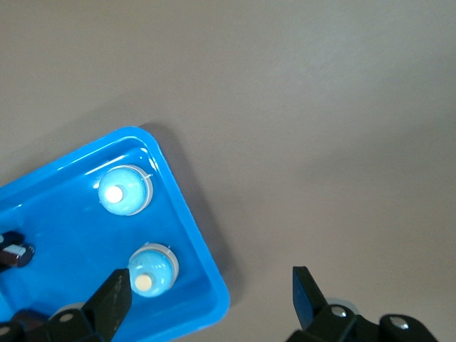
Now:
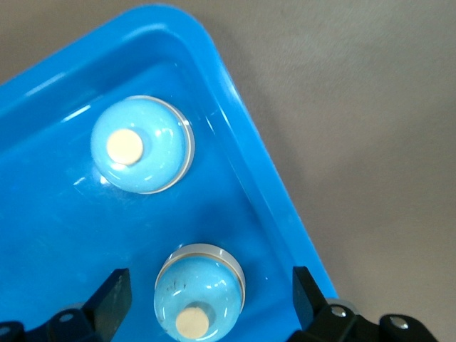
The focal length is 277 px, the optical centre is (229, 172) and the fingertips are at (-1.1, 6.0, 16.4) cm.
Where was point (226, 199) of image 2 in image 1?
[168, 219]
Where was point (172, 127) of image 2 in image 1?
[138, 182]
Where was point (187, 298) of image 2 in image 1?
[142, 270]
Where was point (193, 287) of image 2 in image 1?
[145, 265]
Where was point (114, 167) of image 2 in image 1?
[109, 204]
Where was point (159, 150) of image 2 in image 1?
[131, 194]
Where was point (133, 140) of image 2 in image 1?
[118, 191]
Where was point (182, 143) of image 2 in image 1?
[144, 189]
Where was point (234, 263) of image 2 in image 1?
[172, 255]
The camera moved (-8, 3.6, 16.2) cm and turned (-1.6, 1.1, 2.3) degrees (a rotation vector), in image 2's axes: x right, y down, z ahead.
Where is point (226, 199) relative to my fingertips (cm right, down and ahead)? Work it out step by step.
Same point in image 1: (168, 219)
Lens distortion: small
Corrected for the turn = (168, 219) rotated by (1.6, -1.1, -2.3) degrees = (164, 214)
Disparity in x = 164 - 226 = -62 px
Pixels from centre = 164 - 229 = -65 px
Depth = (focal length × move right - pixels from centre × move ahead) / disparity = (277 × (-8) - (-65) × 16.2) / (-62) = (-2216 - (-1053)) / (-62) = -1163 / (-62) = 18.8 cm
Right of the camera = (x - centre x) × depth / focal length = (226 - 229) × 18.8 / 277 = -0.2 cm
Down from the camera = (y - centre y) × depth / focal length = (199 - 172) × 18.8 / 277 = 1.8 cm
From the fingertips = (right, down, depth) - fingertips = (-0.2, 1.8, 18.8) - (-1.1, 6.0, 16.4) = (0.9, -4.2, 2.4) cm
Would the fingertips close on that exact spot? no
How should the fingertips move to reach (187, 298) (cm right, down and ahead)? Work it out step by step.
Same point in image 1: (142, 270)
Lens distortion: small
Corrected for the turn = (142, 270) rotated by (1.6, -1.1, -2.3) degrees = (141, 265)
Disparity in x = 141 - 187 = -46 px
Pixels from centre = 141 - 229 = -88 px
Depth = (focal length × move right - pixels from centre × move ahead) / disparity = (277 × (-8) - (-88) × 16.2) / (-46) = (-2216 - (-1425.6)) / (-46) = -790.4 / (-46) = 17.2 cm
Right of the camera = (x - centre x) × depth / focal length = (187 - 229) × 17.2 / 277 = -2.6 cm
Down from the camera = (y - centre y) × depth / focal length = (298 - 172) × 17.2 / 277 = 7.8 cm
From the fingertips = (right, down, depth) - fingertips = (-2.6, 7.8, 17.2) - (-1.1, 6.0, 16.4) = (-1.5, 1.8, 0.8) cm
Would the fingertips close on that exact spot? no
